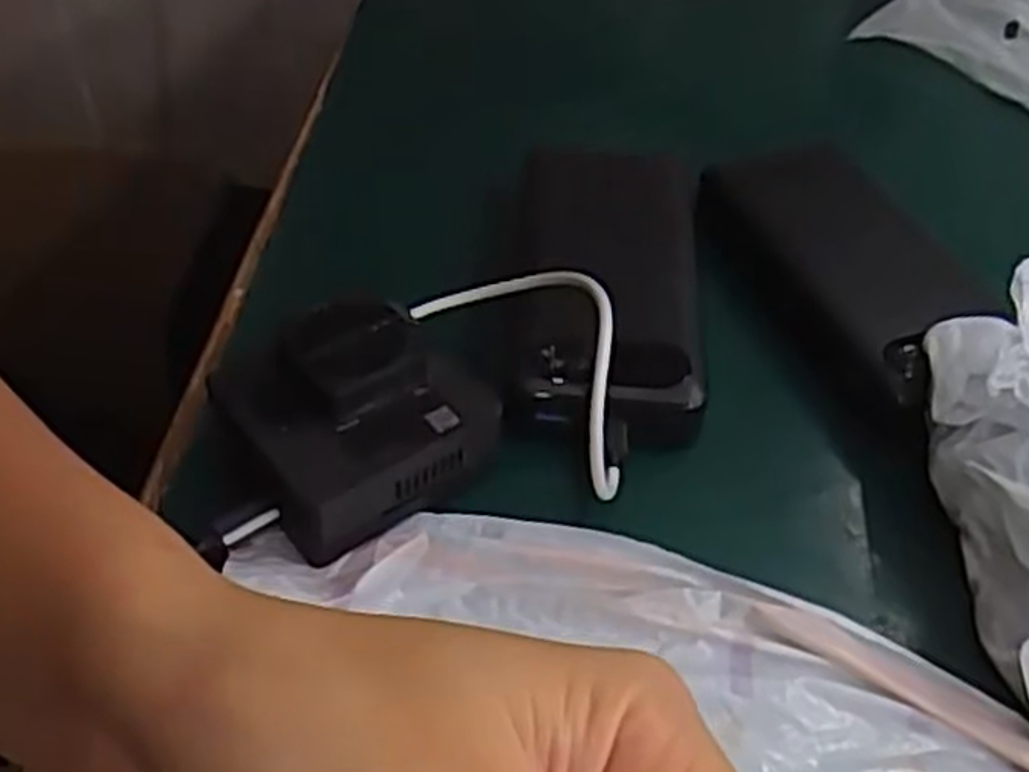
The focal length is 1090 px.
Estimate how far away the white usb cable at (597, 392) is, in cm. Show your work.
Edge pixels: (411, 305), (613, 498)
Actual size ≈ 9.5 cm
Apparent size = sqrt((613 - 411)^2 + (498 - 305)^2) = 279 px
Depth = focal length * actual size / apparent size = 1090 * 9.5 / 279 = 37.1 cm
